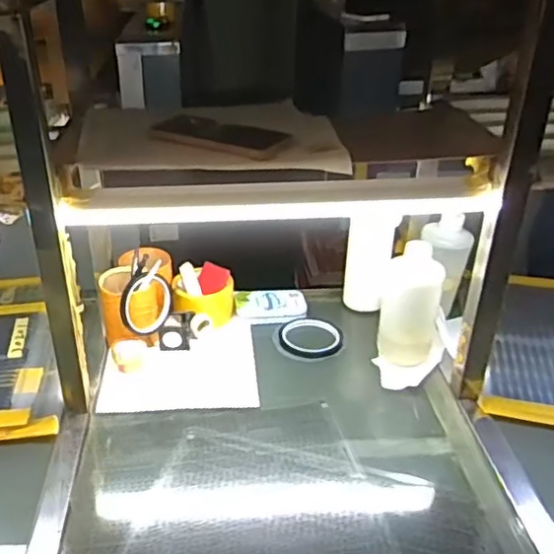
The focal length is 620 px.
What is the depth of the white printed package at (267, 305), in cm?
99.5
